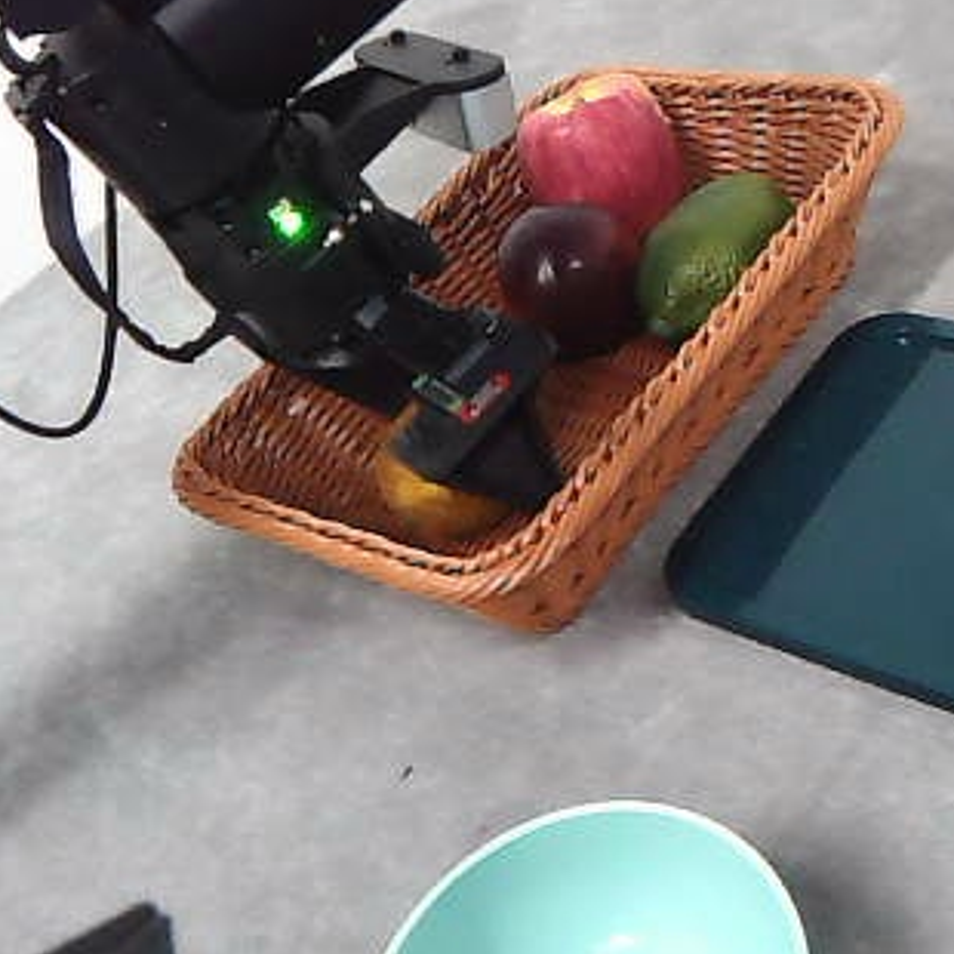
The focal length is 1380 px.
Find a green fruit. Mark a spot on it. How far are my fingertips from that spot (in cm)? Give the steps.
Where the fingertips would meet: at (694, 944), depth ≈ 12.3 cm
Green fruit: at (724, 223), depth ≈ 53.9 cm
Forward = object depth − fingertip depth = 53.9 − 12.3 = 41.6 cm
Right of the fingertips ≈ 1.5 cm
Down from the fingertips ≈ -18.1 cm
Total distance = √(forward² + right² + down²) = √(41.6² + 1.5² + (-18.1)²) = 45.4 cm
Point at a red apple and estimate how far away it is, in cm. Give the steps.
Location: (601, 146)
Opposite edges: (534, 199), (669, 131)
Span in the image = √((669 − 534)² + (199 − 131)²) = 151 px
Actual span ≈ 6.5 cm
Distance from the camera = focal length × actual span ÷ span in the image = 1380 × 6.5 ÷ 151 = 59.4 cm
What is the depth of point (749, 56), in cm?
74.2
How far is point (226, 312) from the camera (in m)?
0.444
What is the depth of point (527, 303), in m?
0.562
